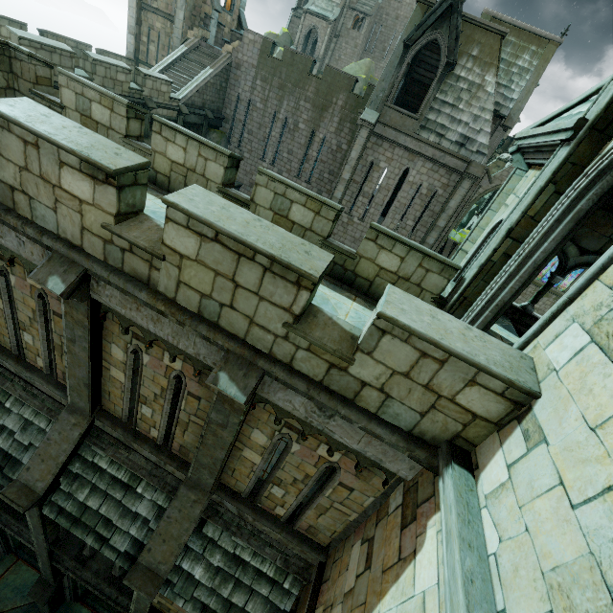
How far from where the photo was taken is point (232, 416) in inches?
205

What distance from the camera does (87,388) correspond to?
6375 mm

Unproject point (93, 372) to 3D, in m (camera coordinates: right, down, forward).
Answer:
(-4.30, 1.32, 6.19)

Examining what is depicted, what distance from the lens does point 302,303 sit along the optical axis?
12.7ft

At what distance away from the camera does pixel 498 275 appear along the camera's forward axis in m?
5.67

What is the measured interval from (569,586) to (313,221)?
20.7 feet

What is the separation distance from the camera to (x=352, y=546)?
587cm

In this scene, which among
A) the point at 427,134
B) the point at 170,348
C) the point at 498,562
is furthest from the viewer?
the point at 427,134

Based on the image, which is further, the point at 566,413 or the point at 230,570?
the point at 230,570

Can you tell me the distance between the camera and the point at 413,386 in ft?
12.6

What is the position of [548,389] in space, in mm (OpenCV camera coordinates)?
(2589, 887, 3281)

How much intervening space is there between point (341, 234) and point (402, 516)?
61.9 ft

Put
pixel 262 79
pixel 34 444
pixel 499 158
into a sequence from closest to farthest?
1. pixel 34 444
2. pixel 262 79
3. pixel 499 158

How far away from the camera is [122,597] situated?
811 cm

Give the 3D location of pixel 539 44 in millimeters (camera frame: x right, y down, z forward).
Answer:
(15635, -17561, 20547)

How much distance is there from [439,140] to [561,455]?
18971 millimetres

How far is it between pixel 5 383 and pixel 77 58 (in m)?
18.1

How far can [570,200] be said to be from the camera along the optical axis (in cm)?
475

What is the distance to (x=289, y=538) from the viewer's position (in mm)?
6434

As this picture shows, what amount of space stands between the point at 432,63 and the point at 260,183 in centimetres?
2467

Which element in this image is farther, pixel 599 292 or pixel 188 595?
pixel 188 595

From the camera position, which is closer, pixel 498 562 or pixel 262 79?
pixel 498 562

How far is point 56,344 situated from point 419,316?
7.33m
